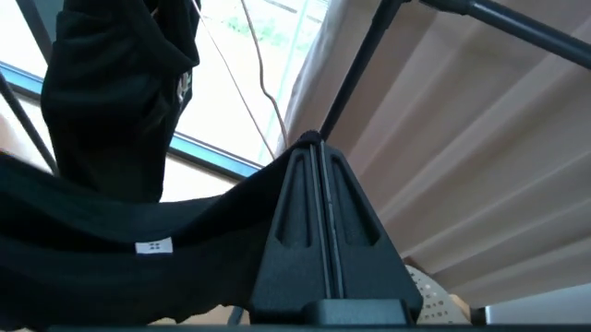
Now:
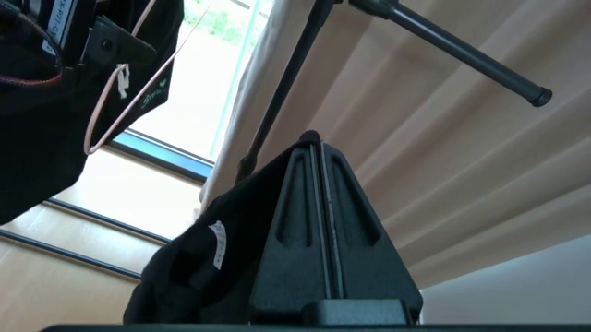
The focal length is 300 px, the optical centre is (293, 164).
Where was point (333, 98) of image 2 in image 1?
[391, 100]
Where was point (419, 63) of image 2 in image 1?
[492, 58]
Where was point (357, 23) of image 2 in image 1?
[420, 20]
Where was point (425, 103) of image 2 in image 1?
[497, 102]
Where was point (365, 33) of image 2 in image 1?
[428, 30]
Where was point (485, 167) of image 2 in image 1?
[572, 171]
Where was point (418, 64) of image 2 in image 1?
[490, 59]
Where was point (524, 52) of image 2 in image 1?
out of view
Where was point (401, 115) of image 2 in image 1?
[468, 116]
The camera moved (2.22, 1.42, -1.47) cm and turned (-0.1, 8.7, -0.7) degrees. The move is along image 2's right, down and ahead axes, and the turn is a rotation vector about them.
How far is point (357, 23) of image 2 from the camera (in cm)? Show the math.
Same point in image 1: (420, 20)
Lens distortion: small
With the camera's turn undone = (420, 20) rotated by (0.1, -8.7, 0.7) degrees = (371, 28)
Shift in x = 371 − 357 = 14 px
Pixels from centre = 371 − 293 = 78 px
Depth = (focal length × move right − pixels from centre × move ahead) ÷ shift = (300 × 2.22 − 78 × (-1.47)) ÷ 14 = (666 − (-114.66)) ÷ 14 = 780.66 ÷ 14 = 55.8 cm
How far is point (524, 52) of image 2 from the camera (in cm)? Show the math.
Same point in image 1: out of view, so can't triangulate
Depth by eye ≈ 49.3 cm
